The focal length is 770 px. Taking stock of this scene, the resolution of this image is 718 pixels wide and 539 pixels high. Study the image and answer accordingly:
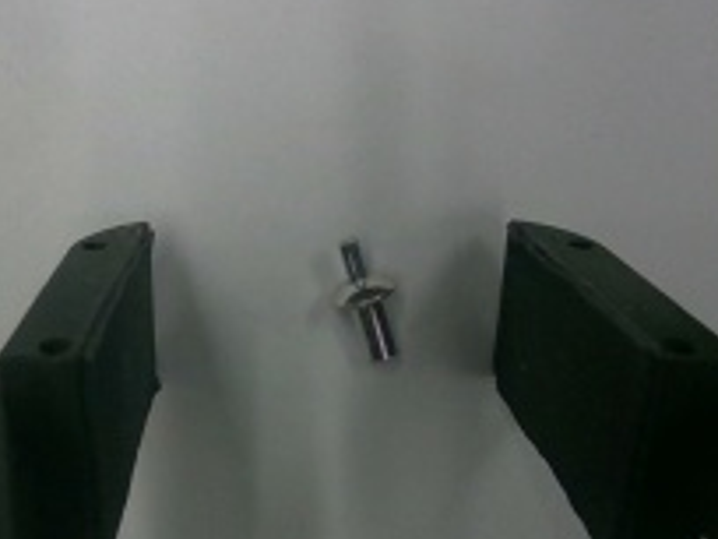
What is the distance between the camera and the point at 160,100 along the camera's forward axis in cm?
10.7

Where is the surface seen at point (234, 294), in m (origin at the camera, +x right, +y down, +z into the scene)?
(-0.018, 0.003, 0.109)

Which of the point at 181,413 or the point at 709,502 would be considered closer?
the point at 709,502

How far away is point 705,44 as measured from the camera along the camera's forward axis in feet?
0.38

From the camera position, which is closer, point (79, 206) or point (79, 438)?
point (79, 438)

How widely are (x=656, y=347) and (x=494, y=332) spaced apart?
4.3 centimetres

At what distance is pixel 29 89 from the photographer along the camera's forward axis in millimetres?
105

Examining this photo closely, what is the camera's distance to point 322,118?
0.11 m

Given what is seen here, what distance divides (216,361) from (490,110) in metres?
0.05

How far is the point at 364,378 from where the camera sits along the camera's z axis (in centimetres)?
11.2

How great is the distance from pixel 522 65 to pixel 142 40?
5.5 centimetres

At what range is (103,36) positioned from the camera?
0.10 m

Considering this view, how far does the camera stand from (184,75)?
10.7cm

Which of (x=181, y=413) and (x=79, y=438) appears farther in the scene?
(x=181, y=413)

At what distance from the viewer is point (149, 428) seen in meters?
0.11

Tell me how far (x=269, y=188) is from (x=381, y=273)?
0.02 metres

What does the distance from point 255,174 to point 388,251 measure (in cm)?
2.2

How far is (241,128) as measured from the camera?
0.355 ft

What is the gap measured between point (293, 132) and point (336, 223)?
0.048ft

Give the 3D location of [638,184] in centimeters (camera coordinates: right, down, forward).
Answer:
(4.0, -1.2, 11.5)

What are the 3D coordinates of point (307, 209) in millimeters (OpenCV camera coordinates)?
(-8, -9, 110)
